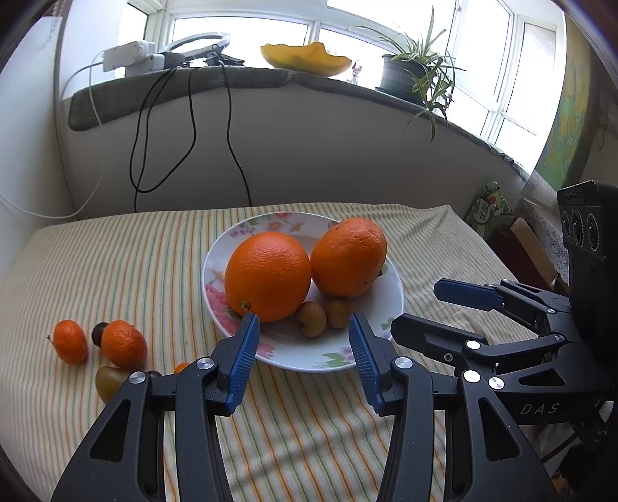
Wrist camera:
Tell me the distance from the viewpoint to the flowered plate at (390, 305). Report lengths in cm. 19.5 cm
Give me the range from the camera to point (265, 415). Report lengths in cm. 13.4 cm
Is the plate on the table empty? No, the plate is holding several pieces of fruit.
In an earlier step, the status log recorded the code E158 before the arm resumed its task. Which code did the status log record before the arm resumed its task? The code E158.
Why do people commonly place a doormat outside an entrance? A doormat allows people to wipe dirt and moisture from their shoes before they enter.
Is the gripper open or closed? It is open.
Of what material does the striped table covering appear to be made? The striped table covering appears to be made of woven fabric.
